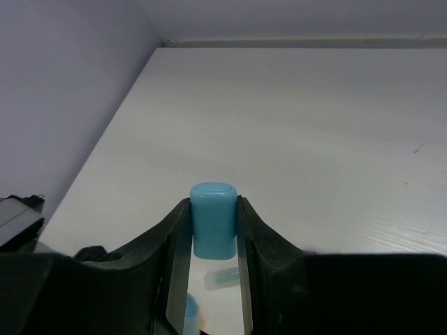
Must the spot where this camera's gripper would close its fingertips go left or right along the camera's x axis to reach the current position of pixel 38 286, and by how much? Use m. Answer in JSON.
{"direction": "left", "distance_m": 0.017}

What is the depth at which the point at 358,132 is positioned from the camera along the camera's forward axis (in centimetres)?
42.7

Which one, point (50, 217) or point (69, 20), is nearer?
point (69, 20)

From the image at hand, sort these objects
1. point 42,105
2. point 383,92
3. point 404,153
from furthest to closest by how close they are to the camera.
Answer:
point 42,105
point 383,92
point 404,153

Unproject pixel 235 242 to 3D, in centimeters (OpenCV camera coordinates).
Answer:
(0.5, 3.7, 14.0)

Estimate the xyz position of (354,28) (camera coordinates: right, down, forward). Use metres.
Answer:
(0.241, -0.264, 0.510)

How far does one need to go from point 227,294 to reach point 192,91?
42.9 centimetres

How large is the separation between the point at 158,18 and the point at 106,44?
0.148 meters

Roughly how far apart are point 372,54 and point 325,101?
0.393ft

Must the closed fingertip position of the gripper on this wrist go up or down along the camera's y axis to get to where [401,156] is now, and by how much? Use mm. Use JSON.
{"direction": "up", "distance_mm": 37}

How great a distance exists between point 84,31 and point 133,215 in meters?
0.431

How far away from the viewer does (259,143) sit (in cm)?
48.9

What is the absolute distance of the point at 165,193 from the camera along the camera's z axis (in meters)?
0.517

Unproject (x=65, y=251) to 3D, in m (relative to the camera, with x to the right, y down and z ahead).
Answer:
(-0.319, 0.163, 0.548)

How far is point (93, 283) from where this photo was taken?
1.71 inches

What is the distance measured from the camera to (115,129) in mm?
664

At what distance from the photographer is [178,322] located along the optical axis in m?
0.095

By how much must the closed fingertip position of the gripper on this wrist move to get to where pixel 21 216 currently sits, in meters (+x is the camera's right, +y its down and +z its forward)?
(-0.114, 0.008, 0.010)

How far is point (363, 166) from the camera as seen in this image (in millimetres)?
400

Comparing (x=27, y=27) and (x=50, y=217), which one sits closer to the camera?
(x=27, y=27)

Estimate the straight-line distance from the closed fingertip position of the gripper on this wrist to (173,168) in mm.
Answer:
402

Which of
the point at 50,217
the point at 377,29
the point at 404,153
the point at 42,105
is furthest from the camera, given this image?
the point at 50,217

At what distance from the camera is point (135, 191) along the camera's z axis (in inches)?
21.60

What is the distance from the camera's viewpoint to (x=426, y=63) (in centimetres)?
43.4

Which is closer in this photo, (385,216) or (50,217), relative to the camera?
(385,216)

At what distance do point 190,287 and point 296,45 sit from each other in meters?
0.509

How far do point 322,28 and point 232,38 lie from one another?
0.710ft
